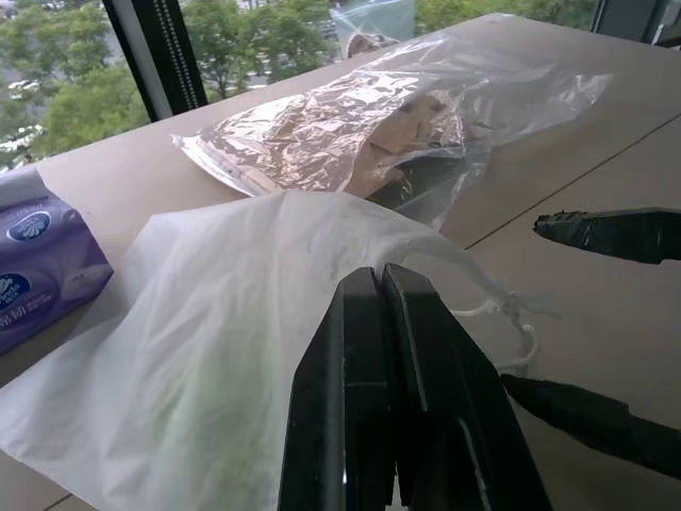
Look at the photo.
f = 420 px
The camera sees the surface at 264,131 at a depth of 0.380 metres.
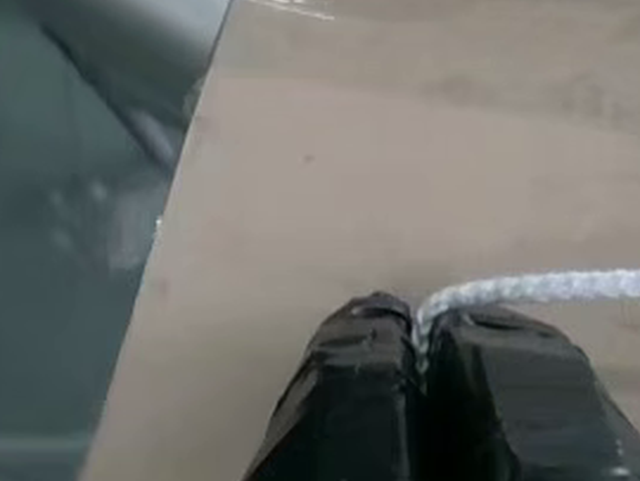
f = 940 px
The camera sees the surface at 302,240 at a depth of 0.111 metres.
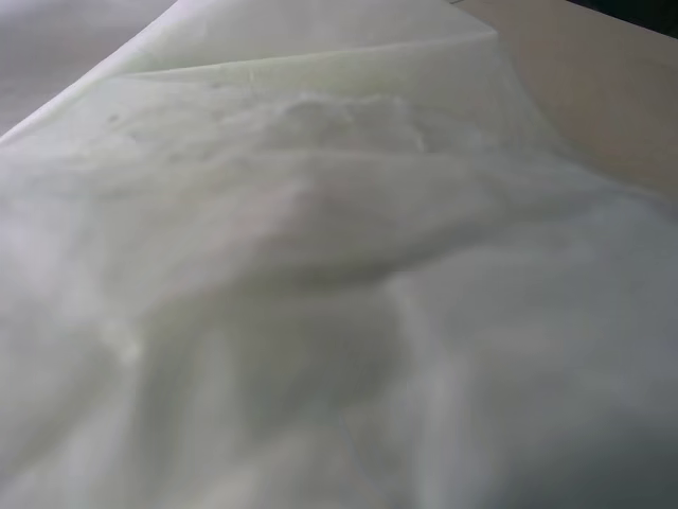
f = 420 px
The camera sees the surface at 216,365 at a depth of 0.131 metres.
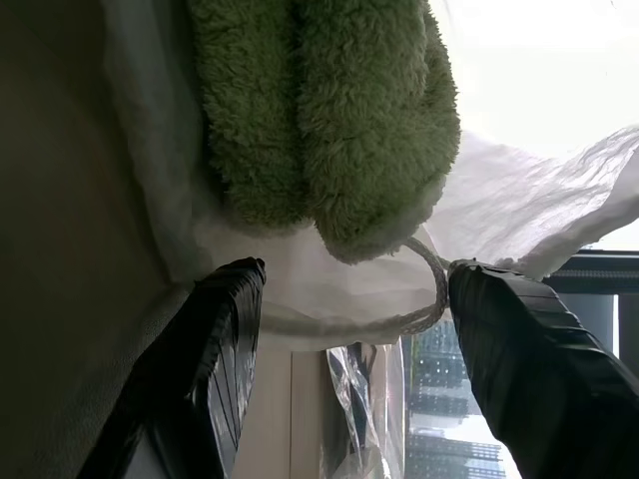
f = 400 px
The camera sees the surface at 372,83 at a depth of 0.069 metres.
